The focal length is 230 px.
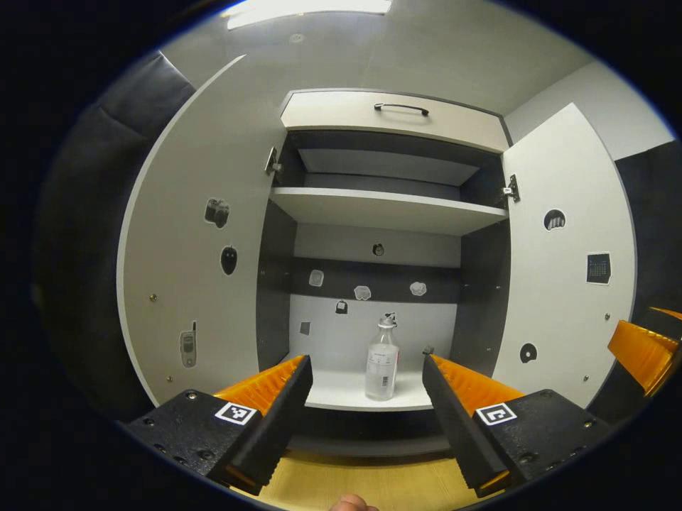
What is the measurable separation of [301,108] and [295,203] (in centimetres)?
25.8

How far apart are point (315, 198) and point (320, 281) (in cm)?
29.3

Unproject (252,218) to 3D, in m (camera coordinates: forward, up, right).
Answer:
(0.348, 0.067, -0.146)

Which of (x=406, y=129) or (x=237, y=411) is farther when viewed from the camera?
(x=406, y=129)

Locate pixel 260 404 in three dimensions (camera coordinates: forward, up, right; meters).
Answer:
(0.082, -0.080, -0.042)

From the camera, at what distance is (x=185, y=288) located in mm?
195

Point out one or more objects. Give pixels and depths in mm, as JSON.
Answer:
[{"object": "bottle", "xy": [382, 363], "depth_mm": 364}]

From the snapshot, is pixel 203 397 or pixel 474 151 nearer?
pixel 203 397

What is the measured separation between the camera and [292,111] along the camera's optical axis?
0.410m

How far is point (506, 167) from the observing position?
13.93 inches

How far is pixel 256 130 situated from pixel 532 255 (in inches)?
20.16

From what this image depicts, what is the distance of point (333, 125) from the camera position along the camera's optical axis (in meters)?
0.398

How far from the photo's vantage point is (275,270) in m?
0.505

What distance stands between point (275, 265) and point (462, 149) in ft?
1.693

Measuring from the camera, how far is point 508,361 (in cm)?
28.3

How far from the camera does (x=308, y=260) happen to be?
647mm

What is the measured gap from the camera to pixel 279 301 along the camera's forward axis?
0.542 metres
